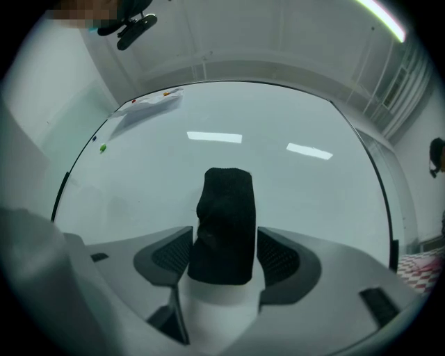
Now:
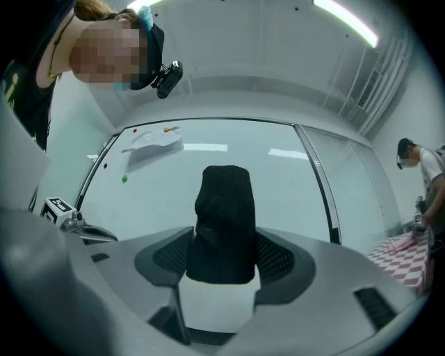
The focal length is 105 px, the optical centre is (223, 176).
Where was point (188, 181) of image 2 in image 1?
[171, 144]
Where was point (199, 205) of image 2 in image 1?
on the gripper
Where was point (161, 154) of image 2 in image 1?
[150, 115]
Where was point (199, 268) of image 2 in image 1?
on the gripper
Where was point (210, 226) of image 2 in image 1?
on the gripper
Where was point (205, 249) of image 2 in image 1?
on the gripper
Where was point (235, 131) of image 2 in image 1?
[256, 91]
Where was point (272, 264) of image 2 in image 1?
on the gripper
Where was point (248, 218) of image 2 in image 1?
on the gripper
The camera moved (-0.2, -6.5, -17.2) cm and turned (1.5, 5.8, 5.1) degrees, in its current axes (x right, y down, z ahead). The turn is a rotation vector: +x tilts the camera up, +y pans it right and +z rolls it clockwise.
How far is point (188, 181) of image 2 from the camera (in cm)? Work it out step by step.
Match in image 1: (171, 144)
Lens distortion: too large to triangulate
Estimated depth: about 34.5 cm
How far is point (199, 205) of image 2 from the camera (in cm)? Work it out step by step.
Match in image 1: it moves with the camera, so can't triangulate
Estimated depth: about 10.0 cm
